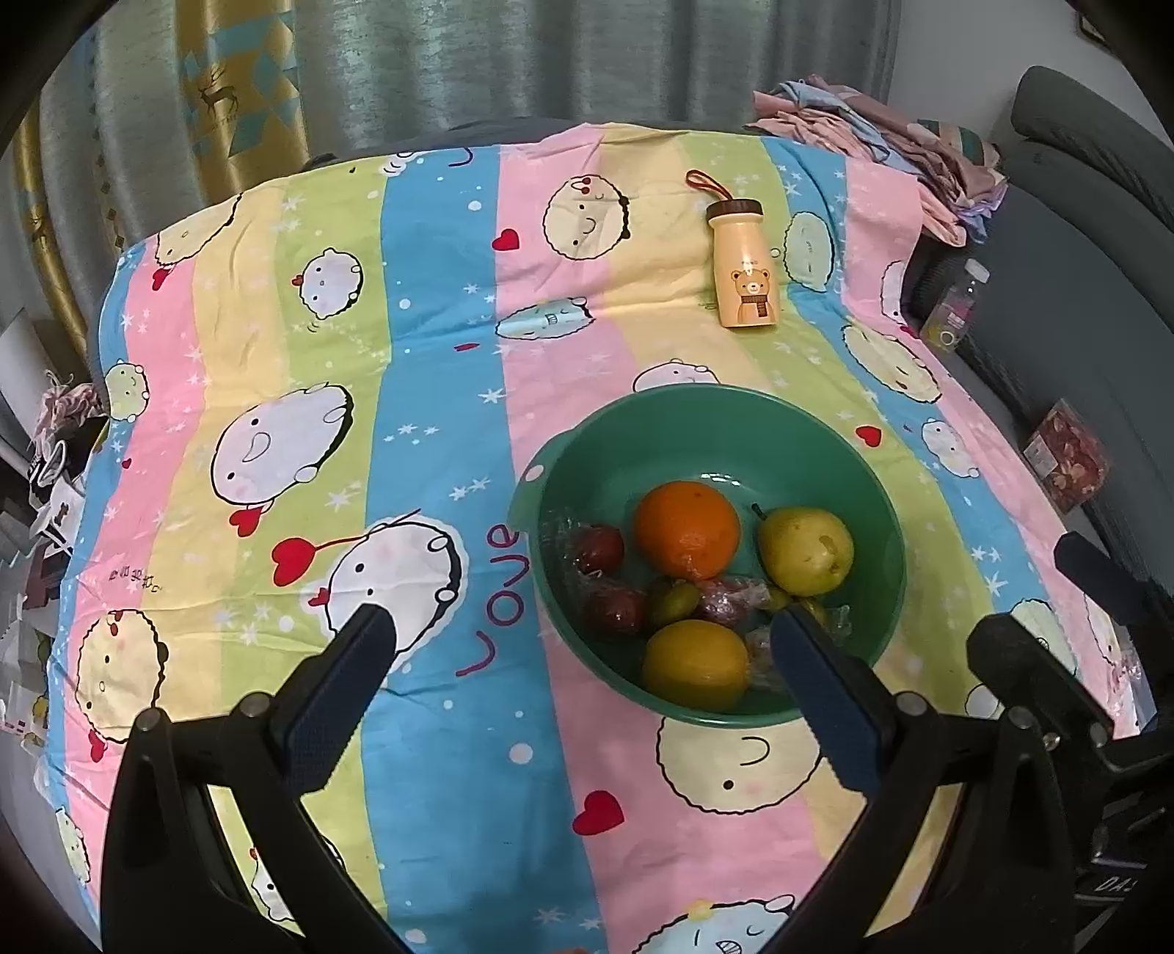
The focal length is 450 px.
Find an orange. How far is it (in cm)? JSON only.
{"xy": [687, 530], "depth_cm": 24.9}
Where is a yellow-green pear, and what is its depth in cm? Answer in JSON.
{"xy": [806, 551], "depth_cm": 23.6}
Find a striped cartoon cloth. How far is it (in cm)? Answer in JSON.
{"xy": [441, 412], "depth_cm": 37.3}
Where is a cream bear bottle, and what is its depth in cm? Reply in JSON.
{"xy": [745, 272], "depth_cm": 40.6}
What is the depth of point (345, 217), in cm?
35.5
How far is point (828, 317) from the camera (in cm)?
50.2
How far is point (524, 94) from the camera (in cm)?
58.9
